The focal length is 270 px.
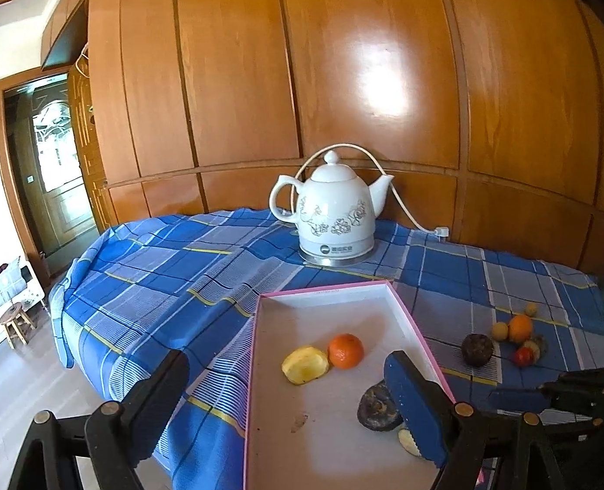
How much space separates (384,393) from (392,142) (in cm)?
51.1

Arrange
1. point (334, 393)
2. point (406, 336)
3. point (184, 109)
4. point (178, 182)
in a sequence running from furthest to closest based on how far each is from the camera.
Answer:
point (178, 182) > point (184, 109) > point (406, 336) > point (334, 393)

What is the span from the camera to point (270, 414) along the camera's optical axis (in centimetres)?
22.2

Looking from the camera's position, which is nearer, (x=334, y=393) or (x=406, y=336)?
(x=334, y=393)

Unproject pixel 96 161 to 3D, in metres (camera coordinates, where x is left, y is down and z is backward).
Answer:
(1.753, -0.803, -1.745)

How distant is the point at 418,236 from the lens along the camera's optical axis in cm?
57.0

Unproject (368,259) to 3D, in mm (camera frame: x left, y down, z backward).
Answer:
(-125, 26, -492)

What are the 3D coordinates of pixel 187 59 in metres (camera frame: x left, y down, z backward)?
(0.345, -0.607, -0.643)

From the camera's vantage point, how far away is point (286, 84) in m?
0.582

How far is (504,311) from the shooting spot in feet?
1.070

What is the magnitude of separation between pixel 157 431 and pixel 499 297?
0.487 meters

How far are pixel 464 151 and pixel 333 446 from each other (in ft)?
1.893

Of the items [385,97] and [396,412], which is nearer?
[396,412]

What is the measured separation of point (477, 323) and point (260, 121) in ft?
2.176

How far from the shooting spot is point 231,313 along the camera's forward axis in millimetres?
363

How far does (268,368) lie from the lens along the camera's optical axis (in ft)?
0.908

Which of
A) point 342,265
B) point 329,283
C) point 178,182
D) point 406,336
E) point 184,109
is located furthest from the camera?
point 178,182

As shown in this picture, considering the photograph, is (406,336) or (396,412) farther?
(406,336)

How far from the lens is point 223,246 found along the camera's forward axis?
608mm

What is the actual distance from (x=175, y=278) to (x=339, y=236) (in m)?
0.331

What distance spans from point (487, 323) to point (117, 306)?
640mm

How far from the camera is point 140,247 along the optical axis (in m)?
0.676

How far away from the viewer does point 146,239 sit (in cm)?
70.8
